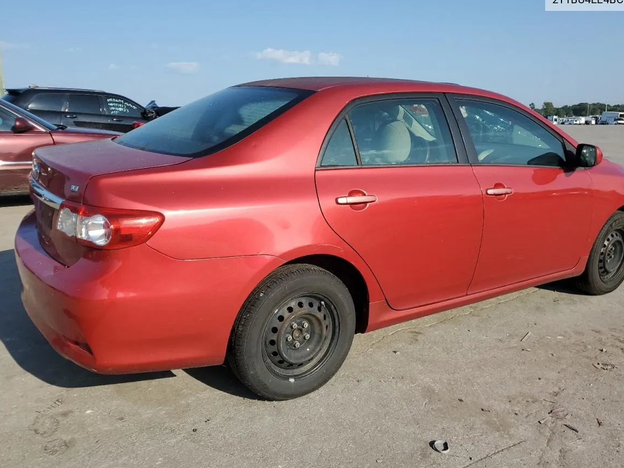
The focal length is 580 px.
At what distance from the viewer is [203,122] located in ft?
10.9

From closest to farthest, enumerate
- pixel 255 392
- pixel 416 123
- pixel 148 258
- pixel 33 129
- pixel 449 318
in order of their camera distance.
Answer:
pixel 148 258
pixel 255 392
pixel 416 123
pixel 449 318
pixel 33 129

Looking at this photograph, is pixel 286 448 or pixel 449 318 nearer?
pixel 286 448

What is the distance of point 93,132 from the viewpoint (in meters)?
8.13

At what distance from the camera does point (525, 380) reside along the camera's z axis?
331 centimetres

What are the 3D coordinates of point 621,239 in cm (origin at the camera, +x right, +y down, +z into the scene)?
(253, 4, 470)

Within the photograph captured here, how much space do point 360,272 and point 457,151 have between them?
1080mm

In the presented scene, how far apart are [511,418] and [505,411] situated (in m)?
0.07

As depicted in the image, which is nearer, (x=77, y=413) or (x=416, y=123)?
(x=77, y=413)

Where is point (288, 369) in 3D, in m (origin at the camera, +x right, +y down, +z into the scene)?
(-0.12, 0.70, 3.00)

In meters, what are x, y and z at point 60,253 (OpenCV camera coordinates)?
(-1.16, 0.09, 2.70)

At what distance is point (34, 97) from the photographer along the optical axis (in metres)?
11.6

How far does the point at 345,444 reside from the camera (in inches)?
104

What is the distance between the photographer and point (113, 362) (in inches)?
101

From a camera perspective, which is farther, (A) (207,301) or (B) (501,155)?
(B) (501,155)

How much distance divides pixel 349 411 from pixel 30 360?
186 centimetres

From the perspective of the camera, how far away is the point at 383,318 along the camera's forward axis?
3314 millimetres

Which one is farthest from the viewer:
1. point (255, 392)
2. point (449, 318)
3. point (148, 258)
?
point (449, 318)

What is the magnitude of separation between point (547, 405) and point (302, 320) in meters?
1.38

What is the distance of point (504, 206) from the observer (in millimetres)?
3658

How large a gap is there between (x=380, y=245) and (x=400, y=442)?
101 centimetres

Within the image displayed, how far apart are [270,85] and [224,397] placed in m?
1.87

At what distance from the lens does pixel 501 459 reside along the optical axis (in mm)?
2570
